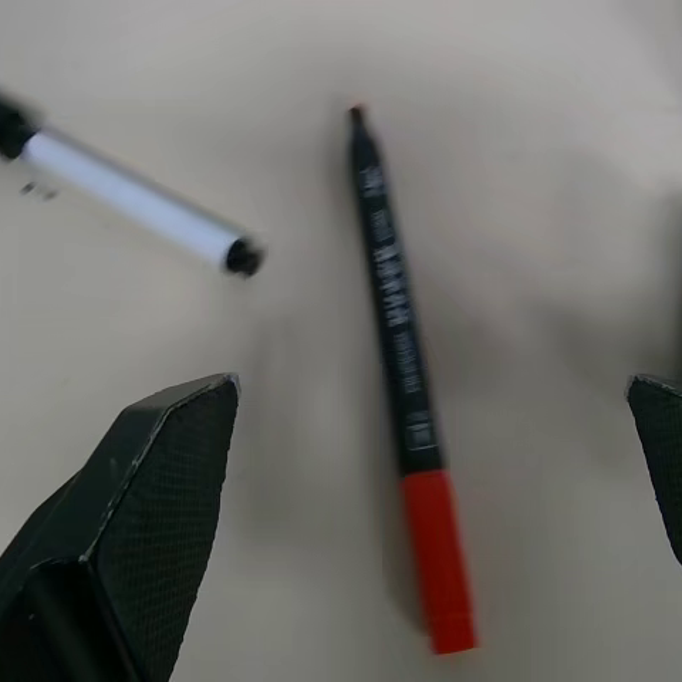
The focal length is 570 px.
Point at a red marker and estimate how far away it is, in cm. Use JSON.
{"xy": [397, 357], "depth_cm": 12.6}
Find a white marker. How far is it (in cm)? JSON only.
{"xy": [127, 199], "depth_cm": 14.7}
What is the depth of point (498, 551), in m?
0.118
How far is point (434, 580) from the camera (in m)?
0.112
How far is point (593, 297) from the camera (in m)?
0.138
